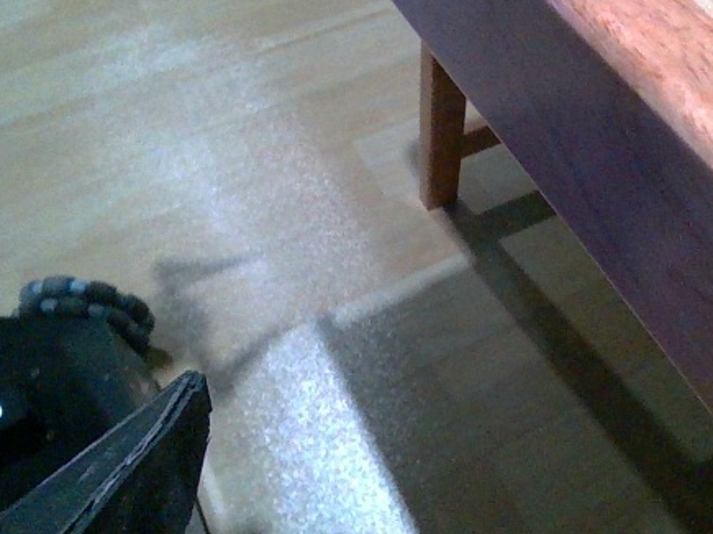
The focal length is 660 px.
**Question:** Give the 3D distance separating the pale floor at (140, 64) and the spot at pixel (107, 510).
**Answer:** Around 132.5 cm.

**Question:** Find the depth of the spot at pixel (48, 195).
**Answer:** Around 111.8 cm.

**Question:** How far is the spot at pixel (48, 195) away from the spot at pixel (651, 480)?
**Answer:** Around 100.1 cm.

**Question:** Who's closer to the camera, the pale floor at (140, 64) or the spot at pixel (107, 510)?
**Answer:** The spot at pixel (107, 510).

**Question:** Is the distance from the camera to the spot at pixel (90, 107) smaller than the distance from the camera to the spot at pixel (438, 251)?
**Answer:** No.

**Question:** distance from camera to the spot at pixel (356, 97)?
**Answer:** Around 115.0 cm.

**Question:** For the spot at pixel (249, 123) and the spot at pixel (651, 480), whose distance to the camera is larger?
**Answer:** The spot at pixel (249, 123).

**Question:** In three-dimensional space, how far apart are the spot at pixel (356, 97) and the spot at pixel (438, 251)?
**Answer:** Around 36.3 cm.

